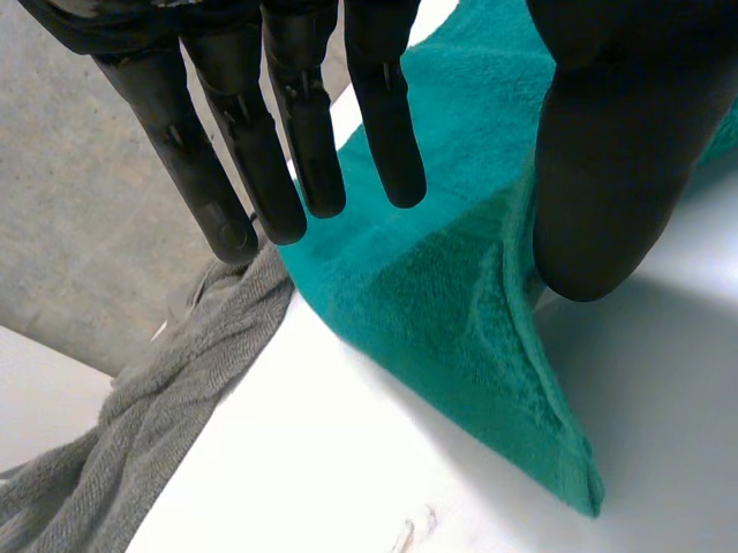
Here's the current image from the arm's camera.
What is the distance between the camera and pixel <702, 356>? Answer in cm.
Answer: 11.3
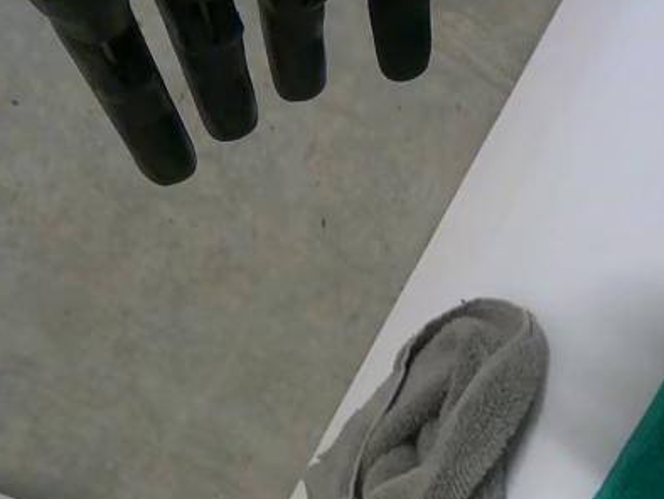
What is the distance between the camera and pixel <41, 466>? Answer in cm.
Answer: 63.6
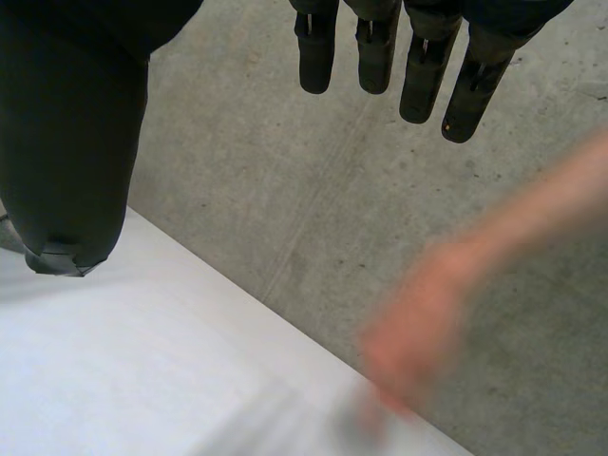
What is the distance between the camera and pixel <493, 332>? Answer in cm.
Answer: 58.7
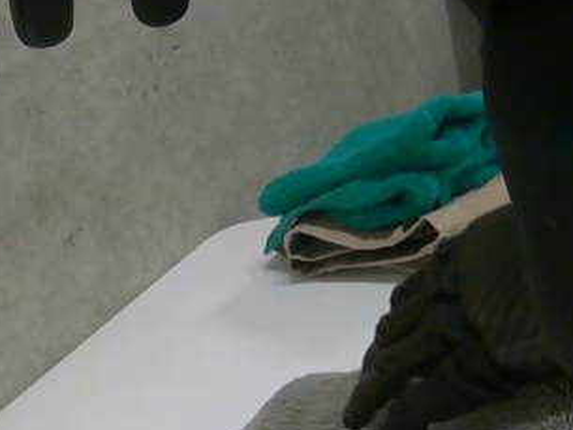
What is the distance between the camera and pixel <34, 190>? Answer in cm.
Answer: 79.6
